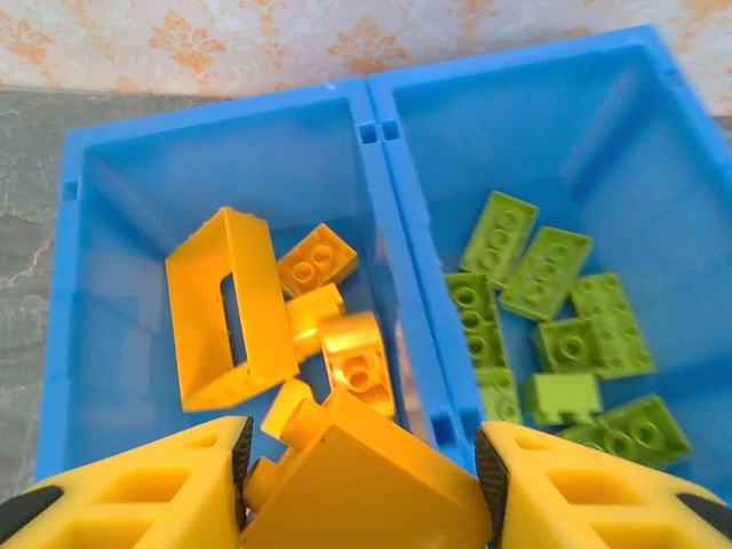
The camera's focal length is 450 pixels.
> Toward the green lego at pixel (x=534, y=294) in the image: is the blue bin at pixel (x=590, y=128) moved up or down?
down
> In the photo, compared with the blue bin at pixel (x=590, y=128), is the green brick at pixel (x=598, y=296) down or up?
down
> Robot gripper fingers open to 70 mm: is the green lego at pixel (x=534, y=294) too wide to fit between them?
No
